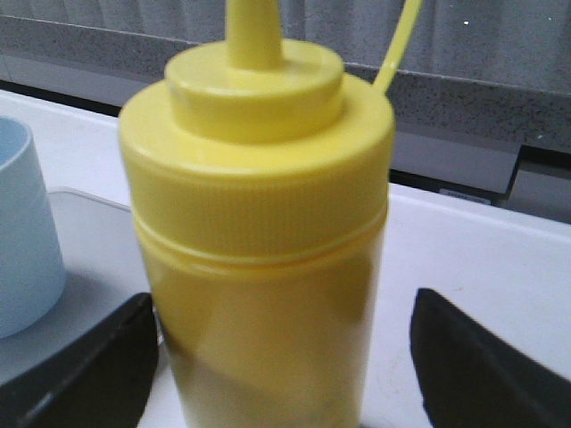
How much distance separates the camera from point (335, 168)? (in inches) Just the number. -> 3.2
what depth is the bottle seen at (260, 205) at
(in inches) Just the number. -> 3.1
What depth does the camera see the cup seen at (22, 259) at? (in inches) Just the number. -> 7.3
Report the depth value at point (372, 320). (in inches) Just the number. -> 5.6
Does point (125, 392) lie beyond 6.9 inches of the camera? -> no
